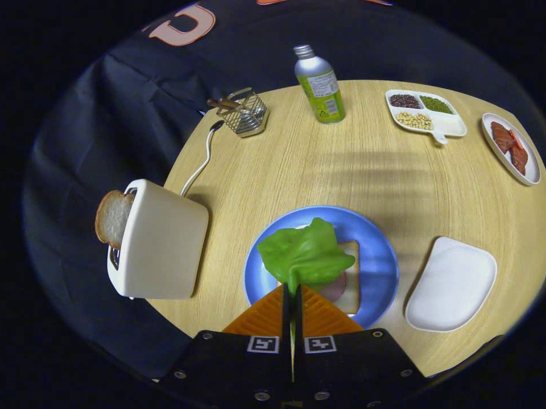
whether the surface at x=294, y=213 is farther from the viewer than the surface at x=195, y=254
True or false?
False
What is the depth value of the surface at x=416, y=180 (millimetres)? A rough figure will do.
The surface at x=416, y=180 sits 215 millimetres from the camera.
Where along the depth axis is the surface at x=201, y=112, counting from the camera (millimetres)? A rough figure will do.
Measured from the camera, the surface at x=201, y=112 is 856 millimetres away.
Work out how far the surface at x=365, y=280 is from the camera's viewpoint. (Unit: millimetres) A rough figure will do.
From where the picture was taken, the surface at x=365, y=280 is about 195 millimetres away.
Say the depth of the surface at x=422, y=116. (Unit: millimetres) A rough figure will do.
In this image, the depth of the surface at x=422, y=116 is roughly 229 millimetres.
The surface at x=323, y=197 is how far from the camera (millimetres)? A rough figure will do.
The distance from the camera to the surface at x=323, y=197 is 278 millimetres.
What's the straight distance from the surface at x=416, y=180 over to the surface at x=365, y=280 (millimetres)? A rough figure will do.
In the real scene, the surface at x=416, y=180 and the surface at x=365, y=280 are separated by 182 millimetres, point to point.
